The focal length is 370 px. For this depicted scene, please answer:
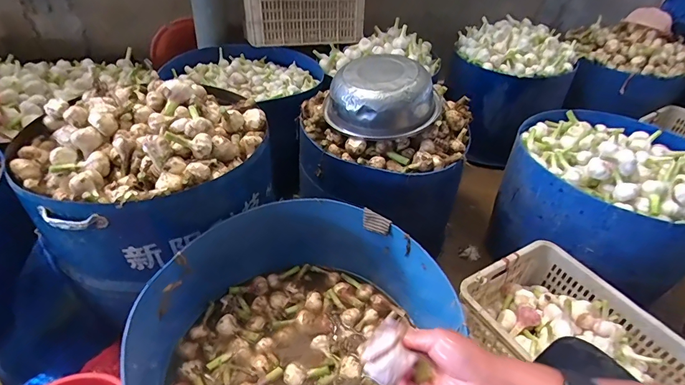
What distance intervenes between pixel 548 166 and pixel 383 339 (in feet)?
3.082

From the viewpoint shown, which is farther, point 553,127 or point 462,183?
point 462,183

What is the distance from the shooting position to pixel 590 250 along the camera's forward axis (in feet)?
3.443

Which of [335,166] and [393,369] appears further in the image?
[335,166]

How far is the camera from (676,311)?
4.153ft

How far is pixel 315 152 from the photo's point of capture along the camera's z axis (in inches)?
44.98

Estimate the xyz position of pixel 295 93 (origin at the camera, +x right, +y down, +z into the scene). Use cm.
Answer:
(-18.3, -38.4, 145.4)

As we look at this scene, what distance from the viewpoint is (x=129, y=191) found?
0.719 metres

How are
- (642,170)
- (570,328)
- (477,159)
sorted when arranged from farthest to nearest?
(477,159)
(642,170)
(570,328)

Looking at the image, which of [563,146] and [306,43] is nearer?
[563,146]

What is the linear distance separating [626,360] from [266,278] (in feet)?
3.008

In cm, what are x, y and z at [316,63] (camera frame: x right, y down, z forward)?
(-11.9, -59.4, 171.9)

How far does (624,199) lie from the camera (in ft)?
3.315

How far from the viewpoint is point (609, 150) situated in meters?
1.098

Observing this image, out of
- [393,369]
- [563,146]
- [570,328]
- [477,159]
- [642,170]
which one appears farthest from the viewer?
[477,159]

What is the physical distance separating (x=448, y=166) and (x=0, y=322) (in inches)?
47.27

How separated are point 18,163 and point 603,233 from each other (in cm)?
142.1

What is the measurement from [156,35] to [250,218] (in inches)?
63.67

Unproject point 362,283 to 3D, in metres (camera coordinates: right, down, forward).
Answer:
(0.056, 0.251, 1.027)

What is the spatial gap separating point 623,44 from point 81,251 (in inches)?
86.00

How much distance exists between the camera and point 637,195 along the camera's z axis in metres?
0.996

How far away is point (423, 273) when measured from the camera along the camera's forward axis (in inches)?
33.29

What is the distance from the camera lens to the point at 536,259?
1119mm
